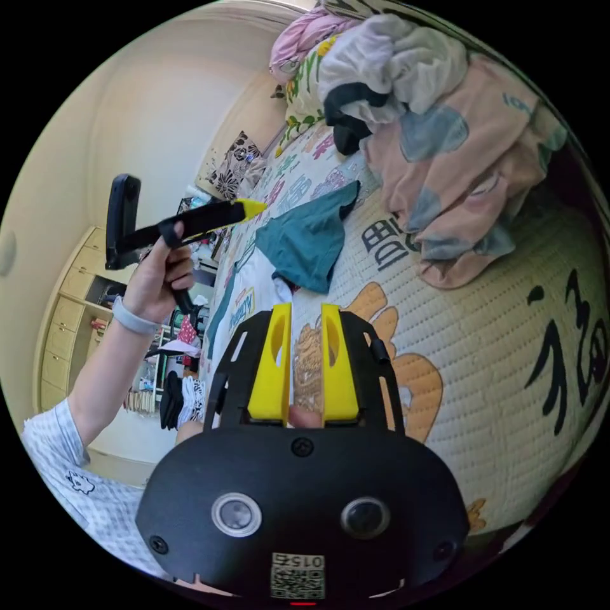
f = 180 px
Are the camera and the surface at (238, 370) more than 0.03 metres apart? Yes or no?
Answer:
Yes
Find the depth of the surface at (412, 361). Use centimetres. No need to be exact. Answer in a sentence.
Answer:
Looking through the camera, the surface at (412, 361) is about 12 centimetres away.
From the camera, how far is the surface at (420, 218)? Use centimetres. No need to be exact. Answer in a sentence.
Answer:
In this image, the depth of the surface at (420, 218) is roughly 12 centimetres.
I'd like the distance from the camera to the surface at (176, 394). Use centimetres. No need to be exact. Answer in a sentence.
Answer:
The surface at (176, 394) appears at a camera distance of 64 centimetres.
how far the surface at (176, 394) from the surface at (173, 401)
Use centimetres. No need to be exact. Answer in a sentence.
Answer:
The actual distance between the surface at (176, 394) and the surface at (173, 401) is close to 4 centimetres.
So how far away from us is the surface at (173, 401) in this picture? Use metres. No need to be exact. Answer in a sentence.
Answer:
From the lens, the surface at (173, 401) is about 0.61 metres away.
